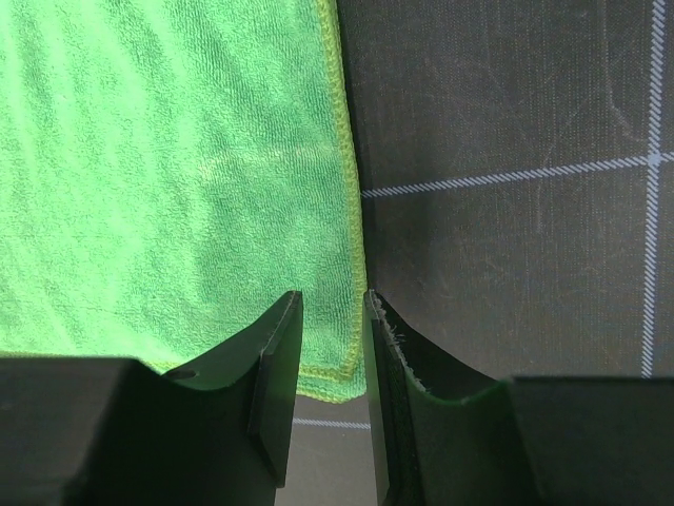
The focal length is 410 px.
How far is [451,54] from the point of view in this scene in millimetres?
141

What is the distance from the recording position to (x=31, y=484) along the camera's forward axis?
2.8 cm

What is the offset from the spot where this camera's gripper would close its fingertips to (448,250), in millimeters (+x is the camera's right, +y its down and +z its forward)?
(45, -19, 10)

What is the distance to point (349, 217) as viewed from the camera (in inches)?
6.50

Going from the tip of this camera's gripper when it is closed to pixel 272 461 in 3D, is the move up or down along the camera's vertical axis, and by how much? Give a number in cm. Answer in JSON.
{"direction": "down", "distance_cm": 2.4}

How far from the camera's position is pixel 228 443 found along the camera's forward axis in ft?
0.188

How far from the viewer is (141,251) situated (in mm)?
205

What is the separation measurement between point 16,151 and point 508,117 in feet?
0.784

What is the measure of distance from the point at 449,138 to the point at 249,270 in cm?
10.3

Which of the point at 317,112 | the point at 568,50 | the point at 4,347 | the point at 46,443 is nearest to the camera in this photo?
the point at 46,443

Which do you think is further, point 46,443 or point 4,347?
point 4,347

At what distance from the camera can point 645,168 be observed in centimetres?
13.2

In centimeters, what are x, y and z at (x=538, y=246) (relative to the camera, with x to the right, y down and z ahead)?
(7.3, -0.2, 14.9)

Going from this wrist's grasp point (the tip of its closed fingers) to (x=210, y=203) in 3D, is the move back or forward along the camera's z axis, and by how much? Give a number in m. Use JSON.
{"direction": "forward", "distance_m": 0.035}

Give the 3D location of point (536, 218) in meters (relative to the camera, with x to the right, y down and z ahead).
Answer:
(0.071, -0.012, 0.147)

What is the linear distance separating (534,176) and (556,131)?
1.6 centimetres

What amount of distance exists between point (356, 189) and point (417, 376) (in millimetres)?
99

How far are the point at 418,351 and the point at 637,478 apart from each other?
6.1 cm

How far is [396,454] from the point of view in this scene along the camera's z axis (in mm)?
76

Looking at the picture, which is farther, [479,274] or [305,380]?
[305,380]

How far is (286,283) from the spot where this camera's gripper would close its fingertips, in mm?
41

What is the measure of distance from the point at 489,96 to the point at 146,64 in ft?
0.464

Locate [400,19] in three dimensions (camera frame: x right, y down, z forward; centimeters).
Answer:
(2.2, -8.1, 14.2)

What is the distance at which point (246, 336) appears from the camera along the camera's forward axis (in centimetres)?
9.6

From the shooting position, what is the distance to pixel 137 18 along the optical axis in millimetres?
170

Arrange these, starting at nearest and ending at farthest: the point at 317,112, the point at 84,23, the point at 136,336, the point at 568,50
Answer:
1. the point at 568,50
2. the point at 317,112
3. the point at 84,23
4. the point at 136,336

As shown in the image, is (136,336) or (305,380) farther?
(136,336)
